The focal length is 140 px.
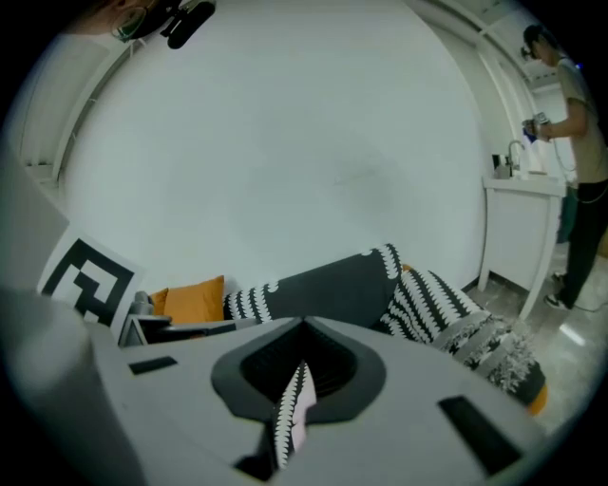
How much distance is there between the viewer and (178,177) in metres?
0.456

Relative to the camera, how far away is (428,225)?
1.749 feet

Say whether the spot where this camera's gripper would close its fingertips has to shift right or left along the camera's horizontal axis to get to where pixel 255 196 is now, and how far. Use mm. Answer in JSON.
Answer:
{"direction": "left", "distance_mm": 175}

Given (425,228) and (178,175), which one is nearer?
(178,175)

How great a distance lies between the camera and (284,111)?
1.346ft

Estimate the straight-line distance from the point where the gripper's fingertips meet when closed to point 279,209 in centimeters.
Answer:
46.1

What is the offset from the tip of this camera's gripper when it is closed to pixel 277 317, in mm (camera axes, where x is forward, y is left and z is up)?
(431, 98, -247)

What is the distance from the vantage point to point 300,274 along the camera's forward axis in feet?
1.885

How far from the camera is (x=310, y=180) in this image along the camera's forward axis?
1.619 feet

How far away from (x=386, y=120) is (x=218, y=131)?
0.661 metres

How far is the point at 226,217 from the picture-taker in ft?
1.719

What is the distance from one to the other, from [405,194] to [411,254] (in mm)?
276

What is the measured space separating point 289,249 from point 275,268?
101 millimetres

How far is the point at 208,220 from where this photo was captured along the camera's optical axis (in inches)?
20.59

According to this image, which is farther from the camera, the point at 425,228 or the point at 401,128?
the point at 425,228

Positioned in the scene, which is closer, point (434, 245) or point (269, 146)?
point (269, 146)

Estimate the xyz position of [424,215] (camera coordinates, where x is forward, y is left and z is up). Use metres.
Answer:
(0.524, -0.538, 0.124)

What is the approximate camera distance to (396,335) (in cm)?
43.2

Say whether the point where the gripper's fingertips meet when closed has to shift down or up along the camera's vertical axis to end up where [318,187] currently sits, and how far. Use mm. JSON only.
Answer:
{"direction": "up", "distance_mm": 259}

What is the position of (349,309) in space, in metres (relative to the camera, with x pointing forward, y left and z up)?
(0.517, -0.177, -0.260)

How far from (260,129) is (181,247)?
610mm

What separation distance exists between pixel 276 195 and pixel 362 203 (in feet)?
1.066

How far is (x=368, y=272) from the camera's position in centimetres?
51.6

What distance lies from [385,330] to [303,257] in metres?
0.450

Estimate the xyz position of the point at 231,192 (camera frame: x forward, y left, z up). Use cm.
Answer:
(49.5, 27.6, 19.7)
